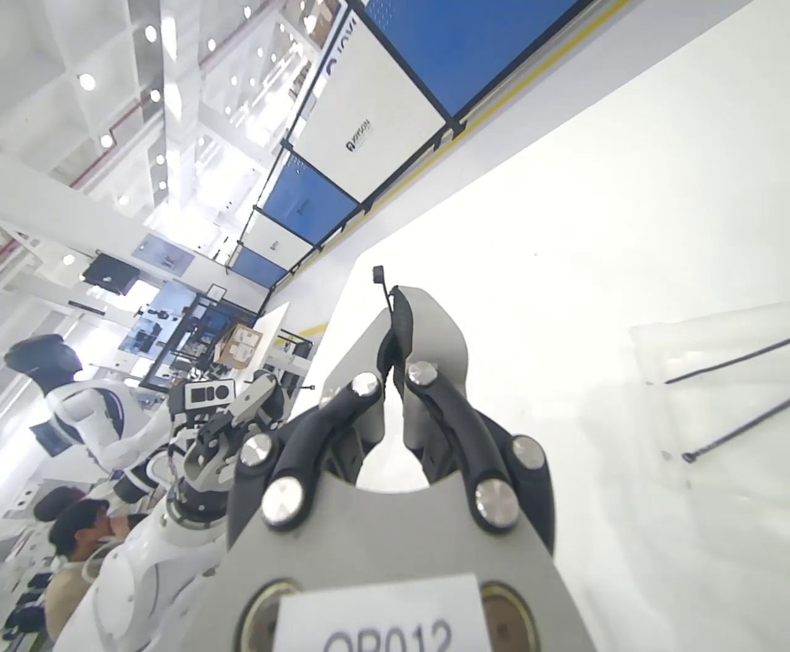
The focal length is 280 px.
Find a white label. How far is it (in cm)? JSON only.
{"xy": [423, 614], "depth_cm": 4.4}
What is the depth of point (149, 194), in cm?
446.3
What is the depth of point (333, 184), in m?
2.691
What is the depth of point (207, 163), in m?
4.616
